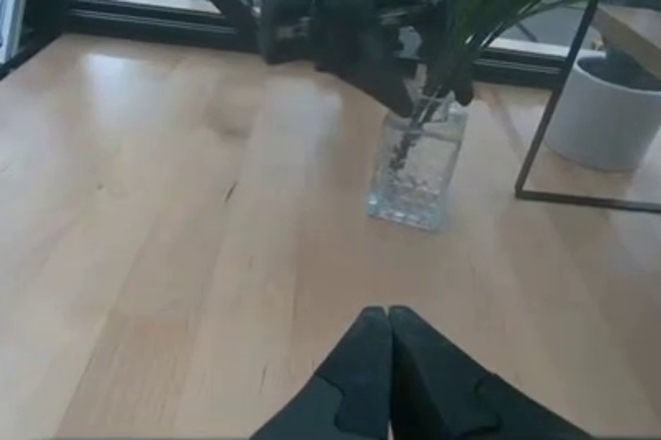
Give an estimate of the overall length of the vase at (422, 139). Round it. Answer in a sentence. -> That's around 9cm.
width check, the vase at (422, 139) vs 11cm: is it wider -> no
